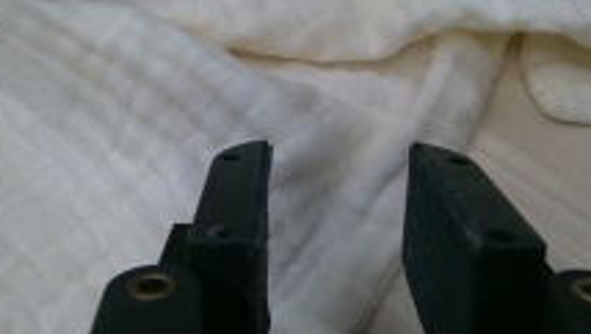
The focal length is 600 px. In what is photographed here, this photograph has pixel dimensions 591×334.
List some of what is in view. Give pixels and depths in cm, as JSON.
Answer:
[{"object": "cloth", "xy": [37, 133], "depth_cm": 15.7}]

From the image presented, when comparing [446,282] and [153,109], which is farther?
[153,109]

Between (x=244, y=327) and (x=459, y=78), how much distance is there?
10.2 cm

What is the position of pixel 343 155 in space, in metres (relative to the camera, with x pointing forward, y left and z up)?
(0.147, -0.012, 0.003)

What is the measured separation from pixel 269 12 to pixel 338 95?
29 mm

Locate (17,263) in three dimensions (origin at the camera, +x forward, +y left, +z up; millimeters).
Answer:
(140, 66, -23)

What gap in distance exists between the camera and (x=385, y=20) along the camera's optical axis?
154mm

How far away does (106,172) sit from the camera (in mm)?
151

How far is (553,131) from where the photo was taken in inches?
5.86

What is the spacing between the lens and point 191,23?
16.1 cm

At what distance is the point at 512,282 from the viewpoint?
0.227ft

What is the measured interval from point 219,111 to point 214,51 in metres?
0.022

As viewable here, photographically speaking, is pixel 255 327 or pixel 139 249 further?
pixel 139 249

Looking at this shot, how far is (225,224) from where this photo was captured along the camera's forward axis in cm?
7.5

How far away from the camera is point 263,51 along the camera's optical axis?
15.9cm

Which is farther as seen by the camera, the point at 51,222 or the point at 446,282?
the point at 51,222

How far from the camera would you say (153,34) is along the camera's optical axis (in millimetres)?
156

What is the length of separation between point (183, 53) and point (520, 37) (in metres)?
0.090
